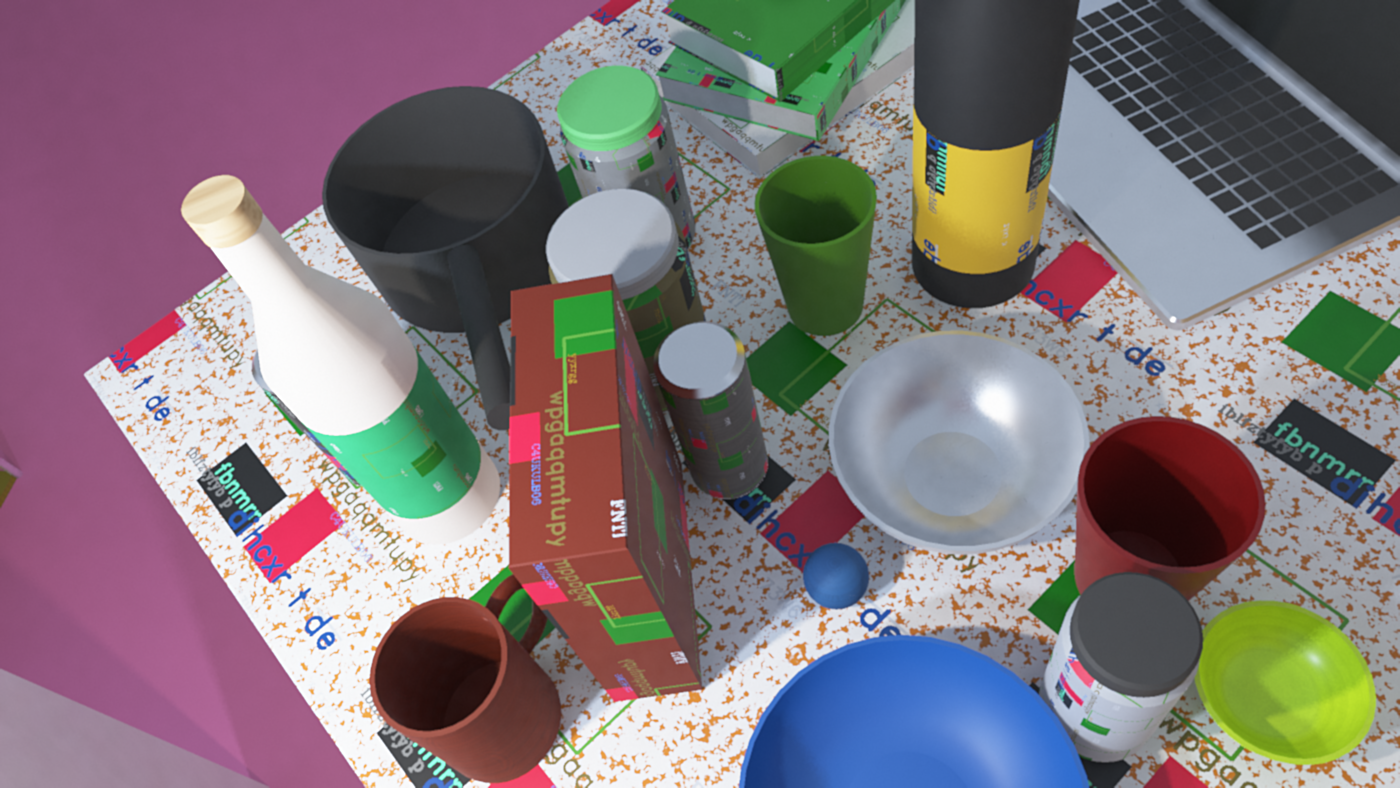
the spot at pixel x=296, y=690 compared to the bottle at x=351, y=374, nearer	The bottle at x=351, y=374
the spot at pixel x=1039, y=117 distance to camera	60.6 centimetres
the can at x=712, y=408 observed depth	60.1 centimetres
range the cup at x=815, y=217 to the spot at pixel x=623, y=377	26.6 centimetres
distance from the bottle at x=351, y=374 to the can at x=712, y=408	19.7 centimetres
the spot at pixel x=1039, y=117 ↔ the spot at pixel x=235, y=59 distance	212.0 centimetres
